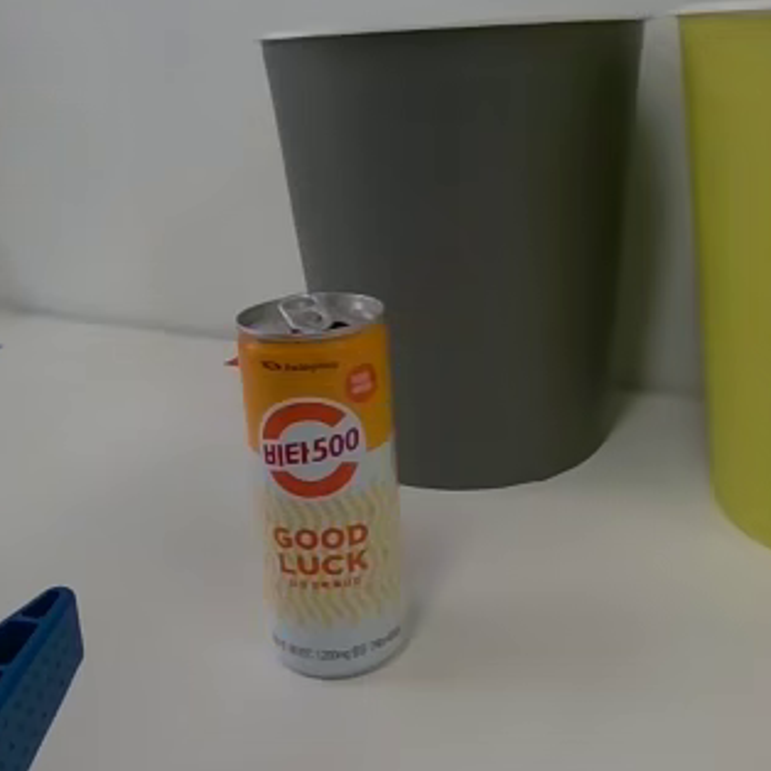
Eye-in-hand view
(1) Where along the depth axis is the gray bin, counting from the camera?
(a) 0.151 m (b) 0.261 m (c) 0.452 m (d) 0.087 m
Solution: (c) 0.452 m
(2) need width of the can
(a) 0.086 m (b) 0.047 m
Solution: (b) 0.047 m
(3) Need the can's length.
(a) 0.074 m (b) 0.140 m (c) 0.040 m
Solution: (b) 0.140 m
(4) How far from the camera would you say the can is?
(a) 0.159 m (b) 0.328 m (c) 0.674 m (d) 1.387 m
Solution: (b) 0.328 m
